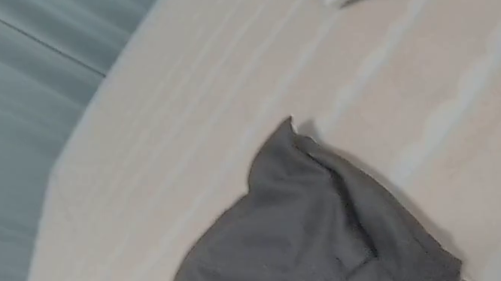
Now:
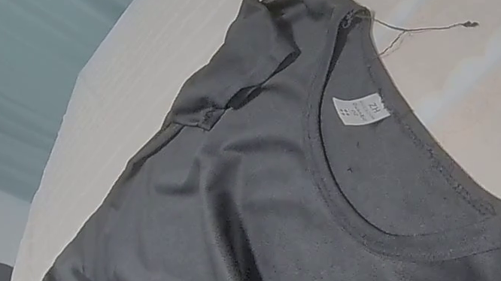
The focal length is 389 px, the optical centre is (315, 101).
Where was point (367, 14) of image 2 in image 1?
[447, 265]
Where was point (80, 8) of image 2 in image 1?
[46, 95]
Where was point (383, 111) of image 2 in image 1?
out of view
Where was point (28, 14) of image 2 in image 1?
out of view
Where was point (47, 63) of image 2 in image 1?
[19, 155]
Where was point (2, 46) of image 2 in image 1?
out of view
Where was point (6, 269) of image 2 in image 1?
out of view
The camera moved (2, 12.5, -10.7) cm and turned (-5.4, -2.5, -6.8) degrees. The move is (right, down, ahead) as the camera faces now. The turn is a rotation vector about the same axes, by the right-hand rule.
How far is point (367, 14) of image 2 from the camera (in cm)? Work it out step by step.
Match in image 1: (447, 265)
Lens distortion: too large to triangulate
Depth by eye ≈ 27.0 cm
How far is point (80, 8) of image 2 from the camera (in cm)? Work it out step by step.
Match in image 1: (46, 95)
Lens distortion: too large to triangulate
Depth by eye ≈ 151.8 cm
